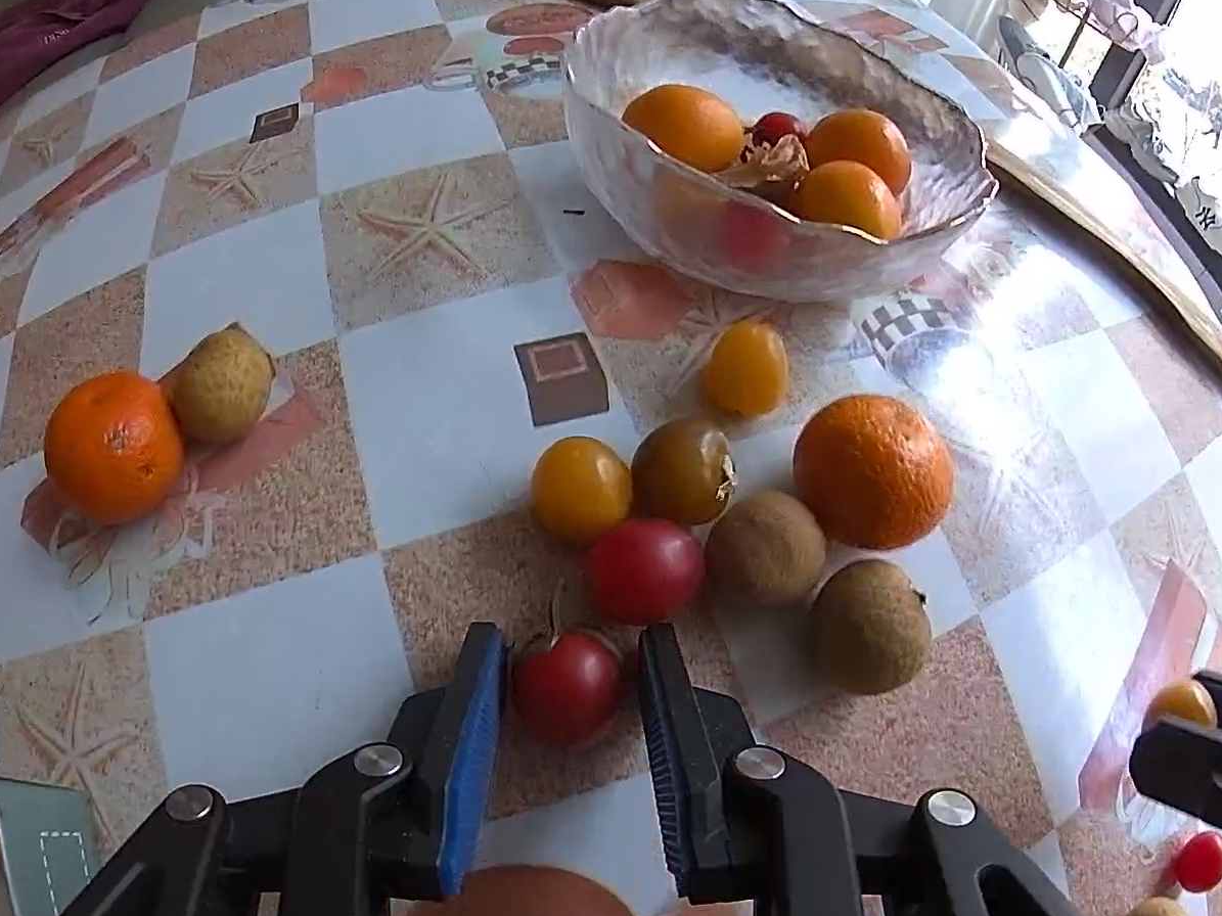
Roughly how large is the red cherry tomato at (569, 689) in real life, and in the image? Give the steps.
Real span ≈ 2.2 cm
Edge pixels: (510, 689), (624, 689)
Span in pixels = 624 - 510 = 114 px
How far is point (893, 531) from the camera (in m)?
0.119
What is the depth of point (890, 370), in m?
0.162
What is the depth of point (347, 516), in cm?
14.0
